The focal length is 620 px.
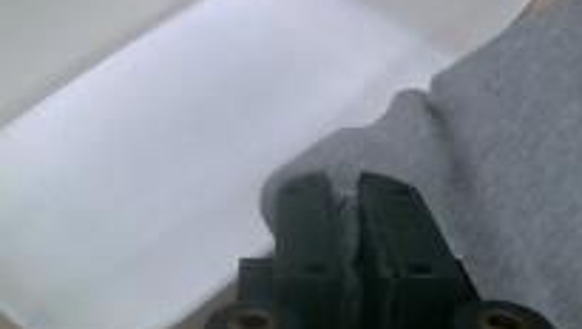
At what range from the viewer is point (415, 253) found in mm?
83

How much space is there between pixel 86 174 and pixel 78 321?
0.079 m

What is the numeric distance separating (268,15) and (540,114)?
0.766 ft

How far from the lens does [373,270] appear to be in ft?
0.290

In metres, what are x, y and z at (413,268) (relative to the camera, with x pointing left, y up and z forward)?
(-0.016, -0.014, 0.081)

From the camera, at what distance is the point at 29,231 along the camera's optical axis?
0.940 ft

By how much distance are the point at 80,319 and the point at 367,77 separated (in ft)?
0.660

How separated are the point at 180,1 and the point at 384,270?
0.332 m

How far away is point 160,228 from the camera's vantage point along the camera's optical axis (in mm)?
292

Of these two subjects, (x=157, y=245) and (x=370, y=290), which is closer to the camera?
(x=370, y=290)

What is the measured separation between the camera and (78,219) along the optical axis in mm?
292

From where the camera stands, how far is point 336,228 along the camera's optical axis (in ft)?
0.318

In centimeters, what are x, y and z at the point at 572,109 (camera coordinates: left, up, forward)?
(-8.4, 1.6, 18.5)

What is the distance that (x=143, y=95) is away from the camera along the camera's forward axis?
0.341 metres

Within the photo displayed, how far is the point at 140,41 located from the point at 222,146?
0.311ft

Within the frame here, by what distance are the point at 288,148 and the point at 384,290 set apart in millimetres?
244

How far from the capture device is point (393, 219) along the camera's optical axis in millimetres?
93

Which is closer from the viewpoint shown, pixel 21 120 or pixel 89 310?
pixel 89 310

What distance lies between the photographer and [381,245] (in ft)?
0.286

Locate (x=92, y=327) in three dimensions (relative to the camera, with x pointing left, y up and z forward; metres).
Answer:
(0.085, -0.070, 0.261)

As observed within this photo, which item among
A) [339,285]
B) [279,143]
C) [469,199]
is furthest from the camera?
[279,143]

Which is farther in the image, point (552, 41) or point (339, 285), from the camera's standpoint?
point (552, 41)

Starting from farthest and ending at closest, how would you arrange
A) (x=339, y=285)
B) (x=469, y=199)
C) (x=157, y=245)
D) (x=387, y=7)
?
(x=387, y=7)
(x=157, y=245)
(x=469, y=199)
(x=339, y=285)
